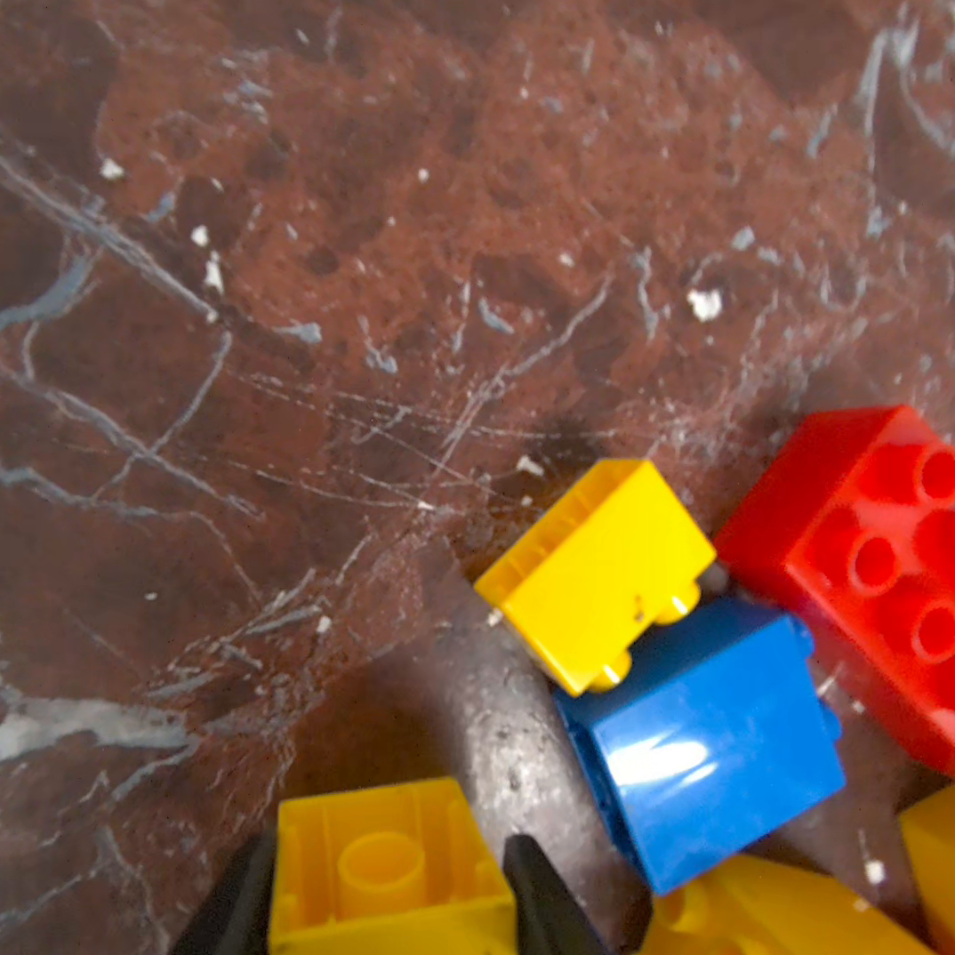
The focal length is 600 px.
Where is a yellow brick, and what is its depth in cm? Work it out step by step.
Position in the image: (603, 569)
Edges: (531, 648), (679, 501)
Apparent size = sqrt((679 - 531)^2 + (648 - 501)^2) = 209 px
Physical size: about 3.2 cm
Distance = focal length * physical size / apparent size = 600 * 3.2 / 209 = 9.2 cm
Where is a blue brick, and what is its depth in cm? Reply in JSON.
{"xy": [704, 747], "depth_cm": 10.0}
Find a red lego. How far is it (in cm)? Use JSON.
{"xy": [870, 536], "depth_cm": 9.1}
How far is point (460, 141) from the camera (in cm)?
10.0
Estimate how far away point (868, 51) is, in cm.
10.8
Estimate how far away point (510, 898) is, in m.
0.077
